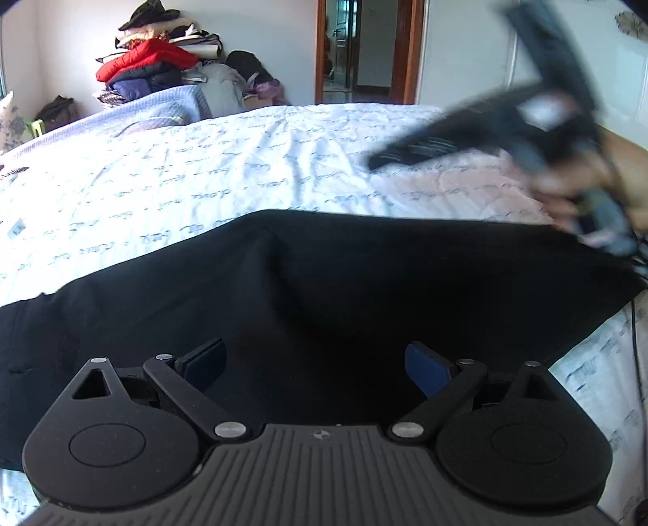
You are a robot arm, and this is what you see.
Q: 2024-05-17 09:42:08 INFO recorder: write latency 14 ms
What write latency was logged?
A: The logged write latency was 14 ms.
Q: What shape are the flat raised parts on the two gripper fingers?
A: They are round, like discs.
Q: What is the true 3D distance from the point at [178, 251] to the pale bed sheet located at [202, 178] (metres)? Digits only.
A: 0.16
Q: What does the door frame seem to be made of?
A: Brown wood
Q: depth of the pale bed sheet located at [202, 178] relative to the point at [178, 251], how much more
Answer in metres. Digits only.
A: 0.12
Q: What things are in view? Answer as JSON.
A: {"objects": ["bed", "patterned bed sheet", "black cloth", "pile of folded clothes", "doorway", "black gripper", "handheld black device", "hand", "cable"]}
